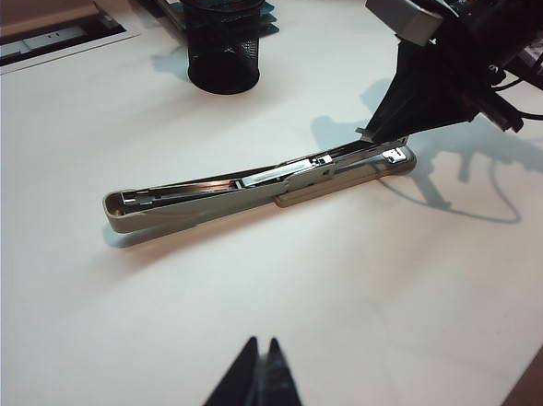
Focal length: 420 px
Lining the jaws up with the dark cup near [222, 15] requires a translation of 7.7 centimetres left and 2.4 centimetres up.
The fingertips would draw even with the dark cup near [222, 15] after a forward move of 39.7 centimetres.
